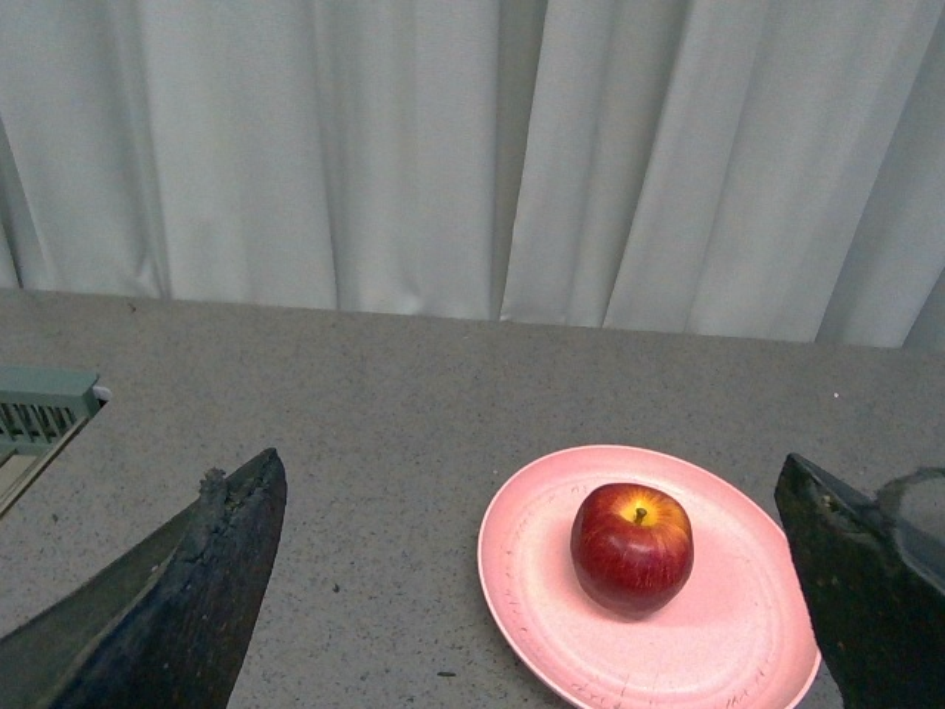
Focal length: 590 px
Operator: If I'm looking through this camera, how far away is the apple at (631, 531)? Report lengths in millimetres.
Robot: 362 mm
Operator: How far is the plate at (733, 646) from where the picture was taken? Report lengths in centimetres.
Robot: 37.3 cm
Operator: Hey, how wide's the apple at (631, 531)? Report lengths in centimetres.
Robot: 7.5 cm
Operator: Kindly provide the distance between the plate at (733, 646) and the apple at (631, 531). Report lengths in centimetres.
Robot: 10.4 cm
